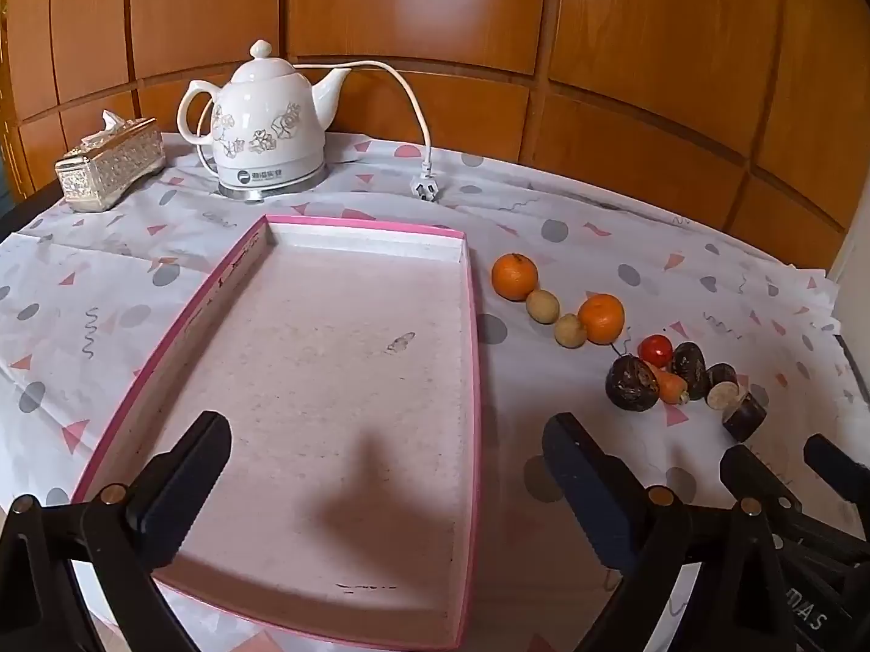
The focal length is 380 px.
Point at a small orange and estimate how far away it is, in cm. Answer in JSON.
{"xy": [512, 275], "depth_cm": 28.3}
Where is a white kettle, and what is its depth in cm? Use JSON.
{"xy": [268, 123], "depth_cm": 37.7}
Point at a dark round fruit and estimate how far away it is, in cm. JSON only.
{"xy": [631, 383], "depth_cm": 21.1}
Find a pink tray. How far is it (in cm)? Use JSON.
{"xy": [329, 336], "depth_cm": 25.4}
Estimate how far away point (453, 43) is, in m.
0.41
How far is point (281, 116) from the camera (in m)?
0.38
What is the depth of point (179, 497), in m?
0.07
